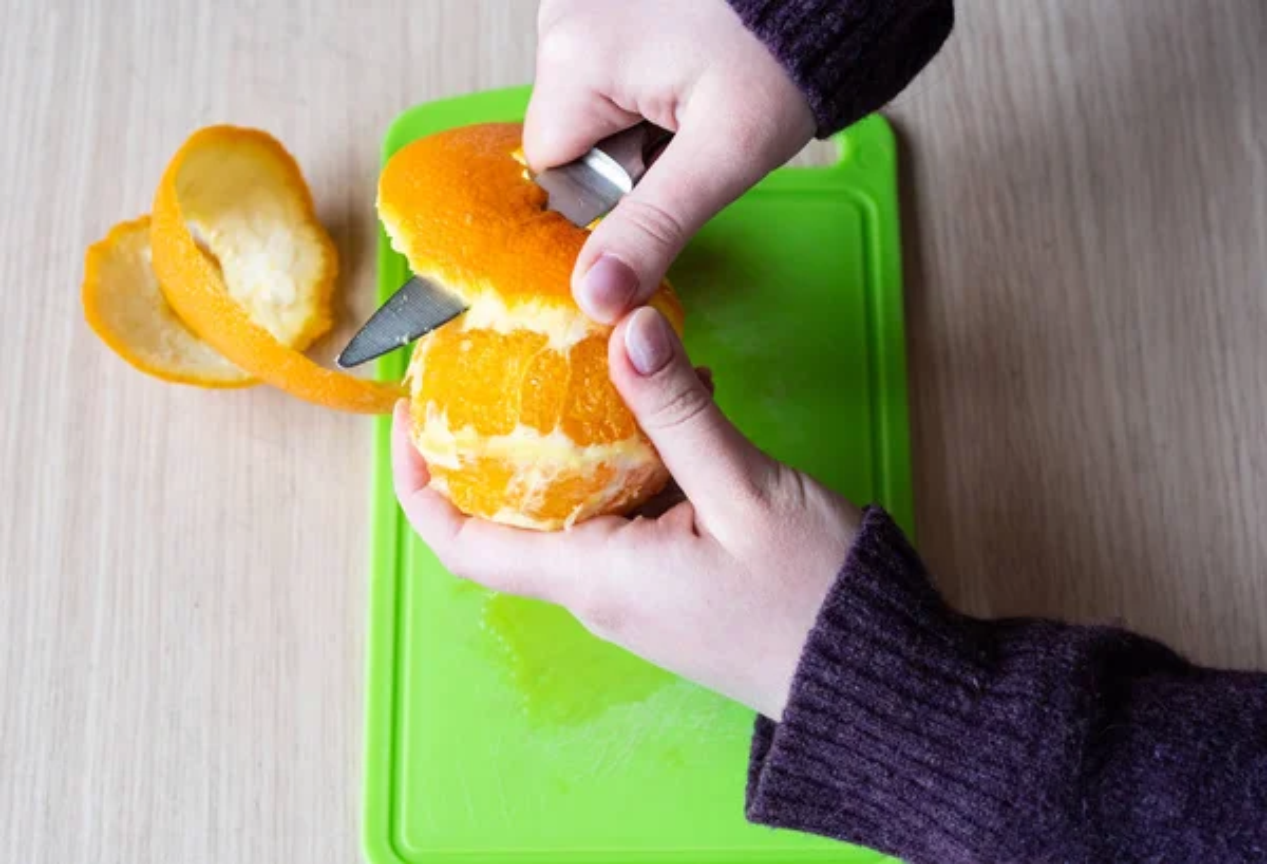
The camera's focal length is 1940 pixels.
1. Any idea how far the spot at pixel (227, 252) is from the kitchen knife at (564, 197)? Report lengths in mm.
118 millimeters.
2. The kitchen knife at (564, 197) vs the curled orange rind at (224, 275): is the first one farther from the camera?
No.
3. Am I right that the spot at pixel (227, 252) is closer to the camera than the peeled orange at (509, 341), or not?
No.
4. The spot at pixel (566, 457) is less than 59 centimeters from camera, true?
Yes.
